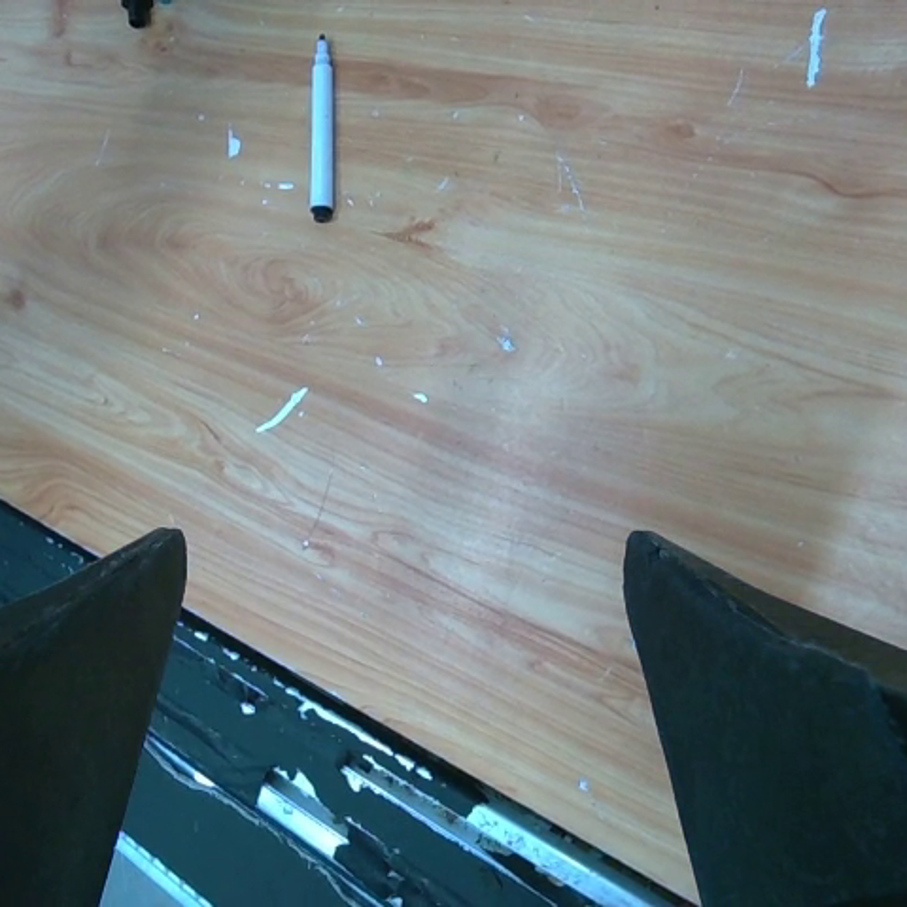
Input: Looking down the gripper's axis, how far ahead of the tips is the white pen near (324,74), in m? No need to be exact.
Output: 0.26 meters.
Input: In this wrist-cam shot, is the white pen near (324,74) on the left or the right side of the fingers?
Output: Left.
